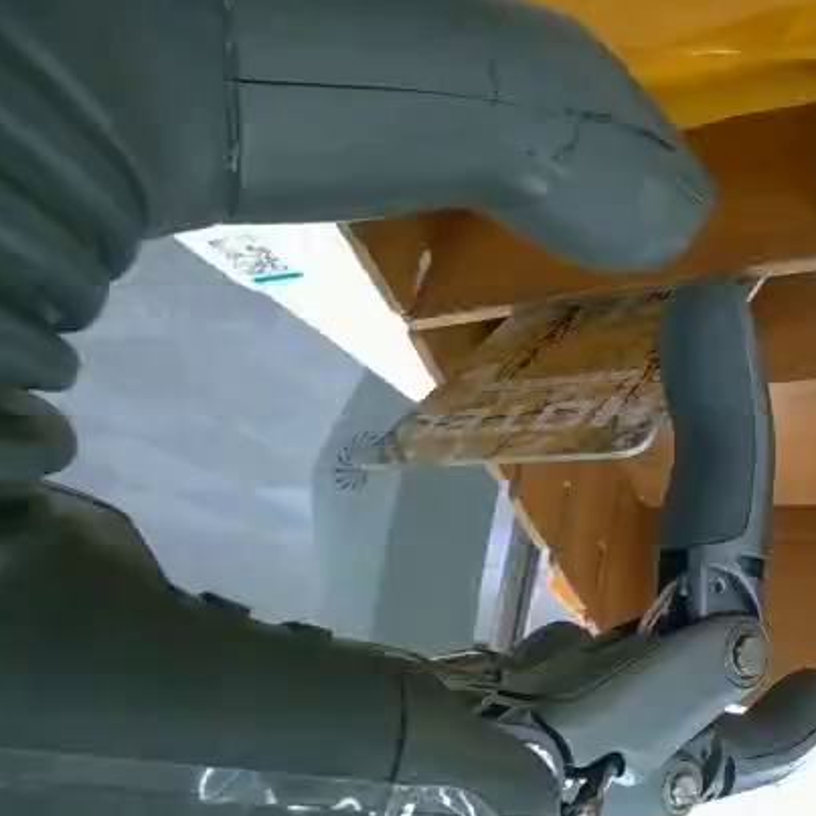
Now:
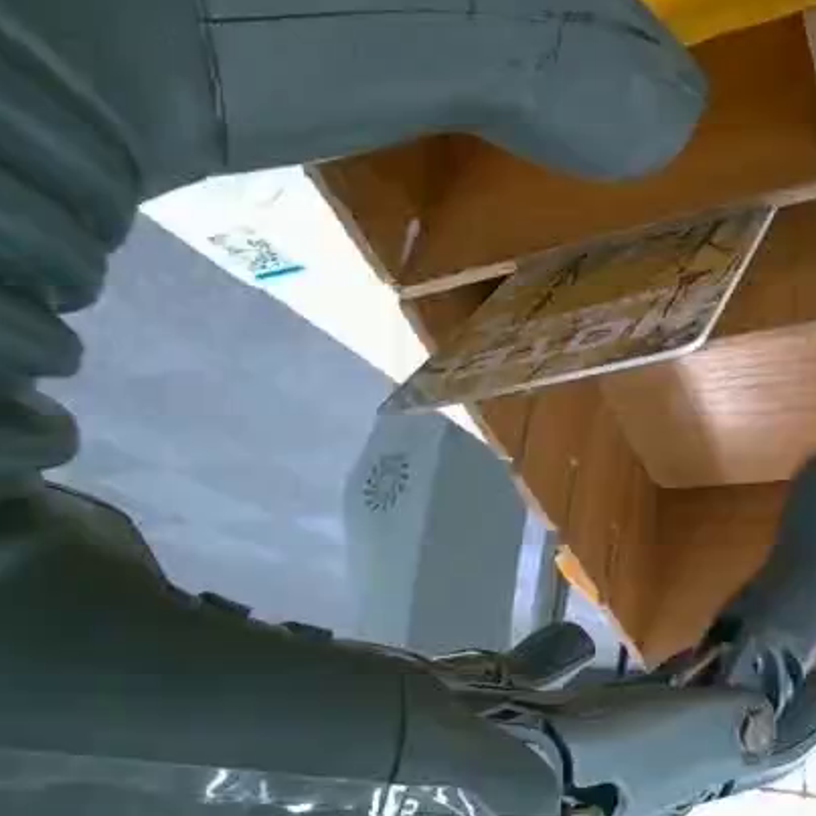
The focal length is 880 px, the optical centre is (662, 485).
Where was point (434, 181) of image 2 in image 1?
[446, 213]
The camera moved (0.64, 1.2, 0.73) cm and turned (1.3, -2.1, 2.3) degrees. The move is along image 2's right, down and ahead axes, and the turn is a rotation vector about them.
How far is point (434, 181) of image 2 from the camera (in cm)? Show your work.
Match in image 1: (446, 213)
Lens distortion: small
Corrected for the turn = (446, 213) rotated by (-1.3, 2.1, -2.3) degrees = (471, 245)
Disparity in y = 245 - 181 = 64 px
Pixels from centre = 245 - 485 = -240 px
Depth = (focal length * move down - pixels from centre * move ahead) / disparity = (880 * 1.2 - (-240) * 0.73) / 64 = (1056 - (-175.2)) / 64 = 1231.2 / 64 = 19.2 cm
